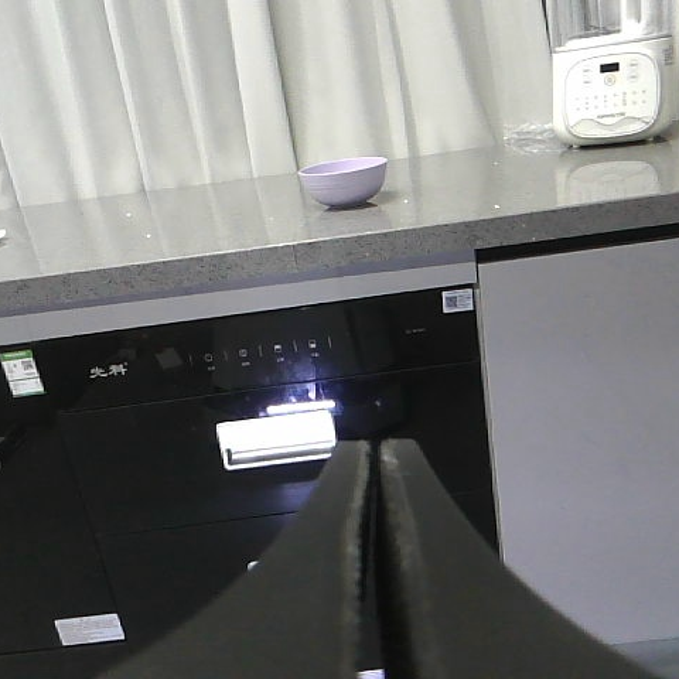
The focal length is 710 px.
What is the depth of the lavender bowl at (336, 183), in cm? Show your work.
Actual size: about 11.5 cm
Edges: (305, 188), (384, 177)
Size in the image = sqrt((384 - 305)^2 + (188 - 177)^2) = 80 px
Depth = focal length * actual size / size in the image = 710 * 11.5 / 80 = 102.1 cm
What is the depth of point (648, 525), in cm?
105.1
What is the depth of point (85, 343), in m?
0.942
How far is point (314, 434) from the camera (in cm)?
99.7
